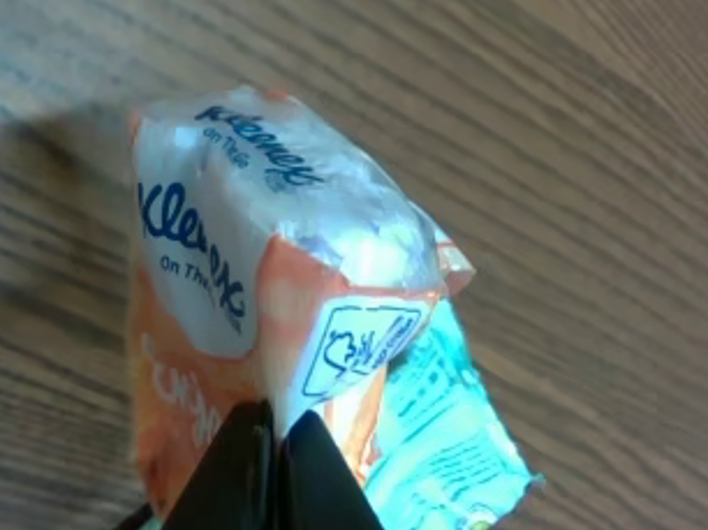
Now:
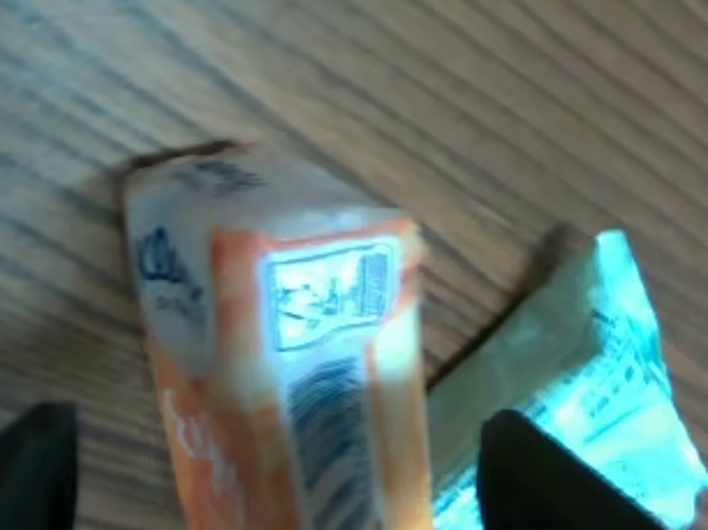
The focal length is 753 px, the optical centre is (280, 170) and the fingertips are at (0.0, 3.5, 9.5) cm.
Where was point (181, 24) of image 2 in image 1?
[16, 103]
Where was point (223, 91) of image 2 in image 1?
[56, 159]
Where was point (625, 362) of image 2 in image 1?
[430, 368]
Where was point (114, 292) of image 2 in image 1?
out of view
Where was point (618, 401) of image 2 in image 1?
[425, 402]
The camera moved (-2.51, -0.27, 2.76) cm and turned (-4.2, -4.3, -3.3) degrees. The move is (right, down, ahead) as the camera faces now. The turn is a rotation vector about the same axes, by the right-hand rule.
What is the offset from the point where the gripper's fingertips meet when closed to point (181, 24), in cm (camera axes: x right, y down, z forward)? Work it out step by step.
Match in image 1: (16, 103)
Lens distortion: small
With the camera's turn undone = (16, 103) rotated by (4.2, 4.3, 3.3) degrees = (81, 36)
Disparity in x = 81 − 181 = -100 px
Pixels from centre = 81 − 280 = -199 px
Depth = (focal length × move right − pixels from centre × move ahead) / disparity = (753 × (-2.51) − (-199) × 2.76) / (-100) = (-1890.03 − (-549.24)) / (-100) = -1340.79 / (-100) = 13.4 cm
Right of the camera = (x − centre x) × depth / focal length = (181 − 280) × 13.4 / 753 = -1.8 cm
Down from the camera = (y − centre y) × depth / focal length = (24 − 170) × 13.4 / 753 = -2.6 cm
From the fingertips = (right, down, depth) − fingertips = (-1.8, -2.6, 13.4) − (0.0, 3.5, 9.5) = (-1.8, -6.1, 3.9) cm
If I closed now, would that point be between the fingertips? no
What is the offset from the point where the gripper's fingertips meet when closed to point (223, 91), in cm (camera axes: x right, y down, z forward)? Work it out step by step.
Match in image 1: (56, 159)
Lens distortion: small
With the camera's turn undone = (56, 159) rotated by (4.2, 4.3, 3.3) degrees = (118, 93)
Disparity in x = 118 − 223 = -105 px
Pixels from centre = 118 − 280 = -162 px
Depth = (focal length × move right − pixels from centre × move ahead) / disparity = (753 × (-2.51) − (-162) × 2.76) / (-105) = (-1890.03 − (-447.12)) / (-105) = -1442.91 / (-105) = 13.7 cm
Right of the camera = (x − centre x) × depth / focal length = (223 − 280) × 13.7 / 753 = -1.0 cm
Down from the camera = (y − centre y) × depth / focal length = (91 − 170) × 13.7 / 753 = -1.4 cm
From the fingertips = (right, down, depth) − fingertips = (-1.0, -1.4, 13.7) − (0.0, 3.5, 9.5) = (-1.0, -4.9, 4.2) cm
If I closed now, would that point be between the fingertips? no
